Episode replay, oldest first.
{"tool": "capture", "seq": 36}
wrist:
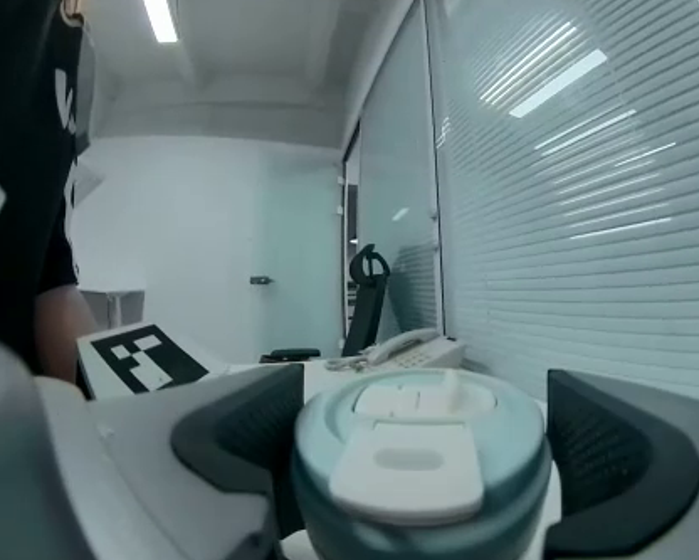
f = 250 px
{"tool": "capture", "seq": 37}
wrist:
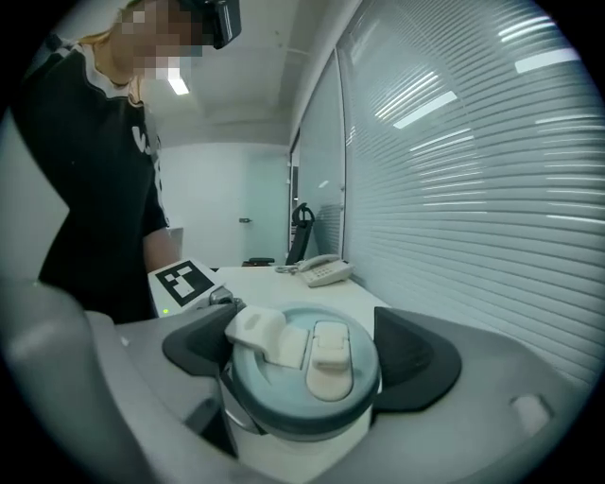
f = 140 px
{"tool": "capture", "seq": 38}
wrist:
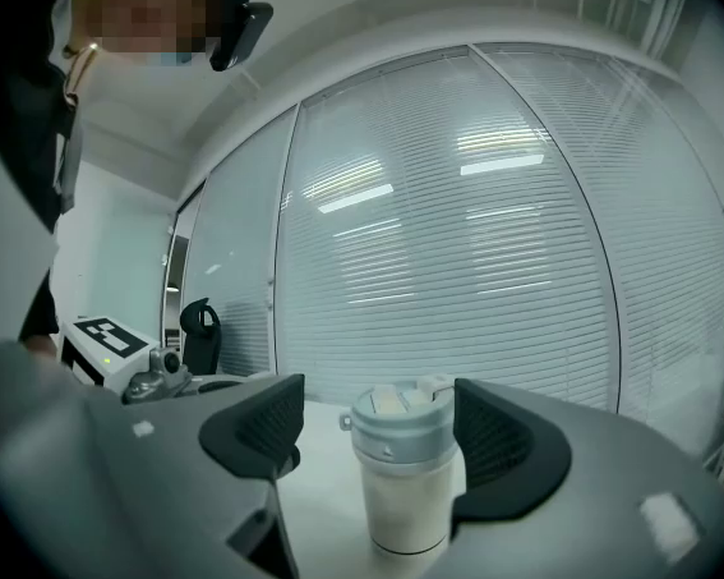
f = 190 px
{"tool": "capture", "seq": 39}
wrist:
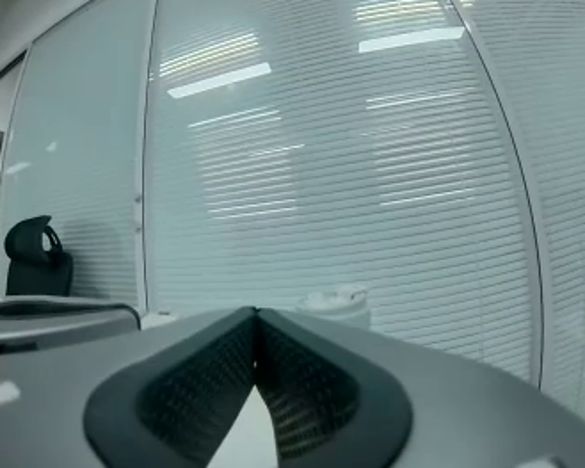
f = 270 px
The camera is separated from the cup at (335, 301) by 30.4 cm.
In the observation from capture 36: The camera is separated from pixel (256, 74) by 266.8 cm.
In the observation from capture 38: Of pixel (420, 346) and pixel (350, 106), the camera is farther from pixel (350, 106).
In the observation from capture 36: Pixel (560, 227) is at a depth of 33.0 cm.
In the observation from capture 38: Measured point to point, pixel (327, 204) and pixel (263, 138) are 96.4 cm apart.
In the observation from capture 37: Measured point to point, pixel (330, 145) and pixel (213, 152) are 262.8 cm apart.
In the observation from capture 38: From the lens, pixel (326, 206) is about 70.2 cm away.
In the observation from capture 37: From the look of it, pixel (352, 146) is 62.4 cm from the camera.
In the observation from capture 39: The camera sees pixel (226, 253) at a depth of 74.4 cm.
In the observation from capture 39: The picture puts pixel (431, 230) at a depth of 65.7 cm.
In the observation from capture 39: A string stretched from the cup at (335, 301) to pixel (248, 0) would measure 103.9 cm.
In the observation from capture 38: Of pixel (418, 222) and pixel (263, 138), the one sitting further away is pixel (263, 138).
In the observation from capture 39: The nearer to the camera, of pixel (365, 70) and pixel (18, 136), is pixel (365, 70).
